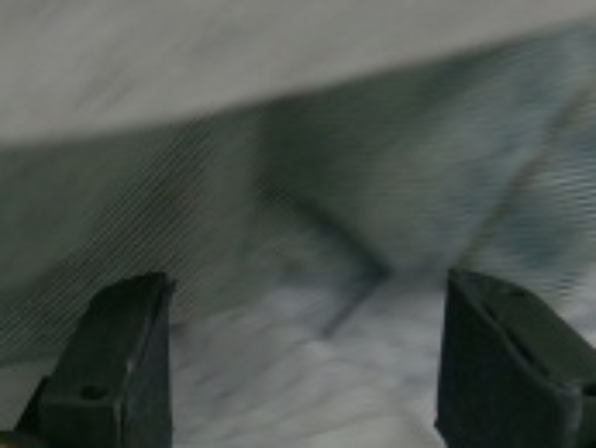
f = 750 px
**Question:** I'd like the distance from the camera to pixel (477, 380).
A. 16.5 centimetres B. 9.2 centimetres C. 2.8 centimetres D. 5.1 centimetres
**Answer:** B

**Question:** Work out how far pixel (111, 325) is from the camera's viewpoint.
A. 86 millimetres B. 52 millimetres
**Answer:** A

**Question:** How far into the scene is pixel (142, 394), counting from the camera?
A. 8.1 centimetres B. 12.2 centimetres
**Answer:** A

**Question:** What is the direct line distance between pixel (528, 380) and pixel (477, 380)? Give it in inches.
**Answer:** 0.5 inches

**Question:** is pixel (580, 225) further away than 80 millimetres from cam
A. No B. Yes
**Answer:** B

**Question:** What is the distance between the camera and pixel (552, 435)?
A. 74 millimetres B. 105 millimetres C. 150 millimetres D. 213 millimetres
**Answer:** A

